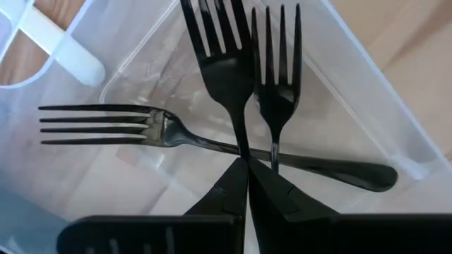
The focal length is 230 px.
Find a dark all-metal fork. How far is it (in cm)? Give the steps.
Pixel: (227, 67)
Opposite edges: (204, 82), (253, 68)
Apparent size = √((253 − 204)² + (82 − 68)²) = 51 px
Physical size ≈ 2.4 cm
Depth = focal length × physical size / apparent size = 230 × 2.4 / 51 = 10.8 cm
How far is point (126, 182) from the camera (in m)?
0.16
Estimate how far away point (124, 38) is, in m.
0.12
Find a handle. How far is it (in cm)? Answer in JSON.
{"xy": [372, 176], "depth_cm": 14.1}
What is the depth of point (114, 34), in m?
0.12
